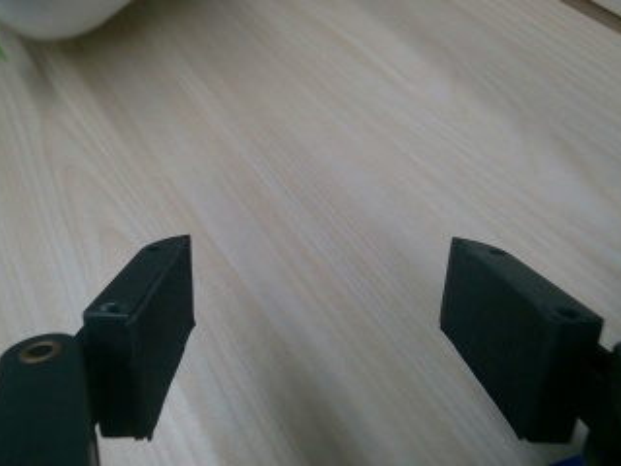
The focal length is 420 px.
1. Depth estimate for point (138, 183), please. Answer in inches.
7.3 inches
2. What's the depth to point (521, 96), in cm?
20.5 centimeters
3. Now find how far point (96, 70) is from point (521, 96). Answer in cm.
21.6 centimeters
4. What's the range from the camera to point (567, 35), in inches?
8.8 inches
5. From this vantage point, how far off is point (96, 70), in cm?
21.9 centimeters
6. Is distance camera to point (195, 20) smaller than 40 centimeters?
yes
